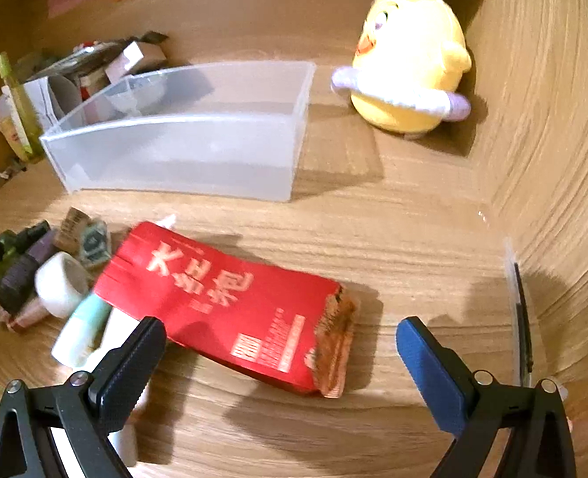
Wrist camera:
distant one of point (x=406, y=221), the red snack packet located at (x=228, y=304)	point (x=406, y=221)
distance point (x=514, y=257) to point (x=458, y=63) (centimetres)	16.6
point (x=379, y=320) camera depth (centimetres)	14.7
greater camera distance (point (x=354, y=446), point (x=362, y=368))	point (x=362, y=368)
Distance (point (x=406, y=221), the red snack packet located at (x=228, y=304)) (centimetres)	14.7
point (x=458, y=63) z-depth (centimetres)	15.9
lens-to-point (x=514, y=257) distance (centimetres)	17.2
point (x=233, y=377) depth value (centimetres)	12.4
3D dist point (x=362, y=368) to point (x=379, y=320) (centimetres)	3.1
